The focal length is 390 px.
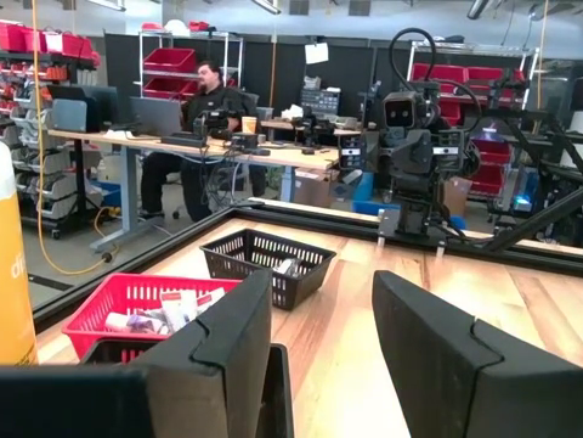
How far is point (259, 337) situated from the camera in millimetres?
86

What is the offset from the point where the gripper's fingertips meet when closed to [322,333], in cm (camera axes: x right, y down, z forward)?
(2.6, 11.0, 33.6)

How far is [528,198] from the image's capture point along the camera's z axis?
365.0 cm

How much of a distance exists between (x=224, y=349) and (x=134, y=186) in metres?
3.077

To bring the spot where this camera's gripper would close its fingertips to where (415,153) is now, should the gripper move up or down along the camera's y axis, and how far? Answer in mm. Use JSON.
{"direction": "up", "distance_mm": 111}

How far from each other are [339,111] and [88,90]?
2.728 m

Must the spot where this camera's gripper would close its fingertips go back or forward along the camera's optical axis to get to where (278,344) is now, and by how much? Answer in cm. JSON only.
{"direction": "forward", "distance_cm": 21.9}

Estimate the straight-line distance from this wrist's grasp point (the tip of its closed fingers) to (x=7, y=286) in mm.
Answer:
215

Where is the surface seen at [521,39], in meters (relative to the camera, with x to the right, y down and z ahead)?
(2.318, -1.805, 3.957)

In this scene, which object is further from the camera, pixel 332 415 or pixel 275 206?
pixel 275 206

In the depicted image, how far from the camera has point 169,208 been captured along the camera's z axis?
10.769 feet

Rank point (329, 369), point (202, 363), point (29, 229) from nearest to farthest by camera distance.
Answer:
point (202, 363), point (329, 369), point (29, 229)

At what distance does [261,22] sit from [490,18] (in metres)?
2.408

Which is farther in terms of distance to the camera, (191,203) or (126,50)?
(126,50)

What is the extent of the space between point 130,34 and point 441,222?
16.962 feet

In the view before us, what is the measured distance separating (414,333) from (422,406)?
1.4 cm

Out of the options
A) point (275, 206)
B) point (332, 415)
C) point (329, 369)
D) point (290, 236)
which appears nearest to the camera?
point (332, 415)

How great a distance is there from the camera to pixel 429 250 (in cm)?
73.9

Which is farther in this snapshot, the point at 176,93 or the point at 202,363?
the point at 176,93

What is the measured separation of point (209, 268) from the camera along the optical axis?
53.2cm

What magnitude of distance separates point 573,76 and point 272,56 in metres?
3.073

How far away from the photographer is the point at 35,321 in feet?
1.304

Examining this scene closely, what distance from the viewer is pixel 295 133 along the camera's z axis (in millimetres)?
3169

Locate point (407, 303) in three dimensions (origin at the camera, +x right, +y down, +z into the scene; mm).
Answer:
(24, 18, 82)

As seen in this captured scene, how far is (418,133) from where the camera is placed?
21.66 inches

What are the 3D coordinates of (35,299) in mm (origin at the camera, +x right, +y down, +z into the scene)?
(-1332, 421, 2017)

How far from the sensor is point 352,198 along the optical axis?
286.8cm
